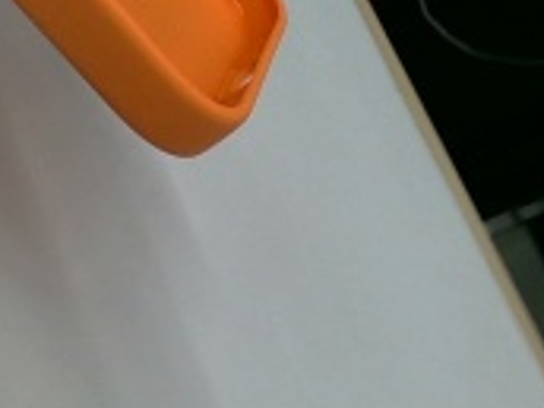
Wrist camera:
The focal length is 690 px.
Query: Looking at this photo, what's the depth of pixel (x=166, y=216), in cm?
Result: Approximately 20.4 centimetres
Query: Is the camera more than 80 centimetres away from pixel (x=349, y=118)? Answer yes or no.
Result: No
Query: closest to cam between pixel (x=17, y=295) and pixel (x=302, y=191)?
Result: Pixel (x=17, y=295)
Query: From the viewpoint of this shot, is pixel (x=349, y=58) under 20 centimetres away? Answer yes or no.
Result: No
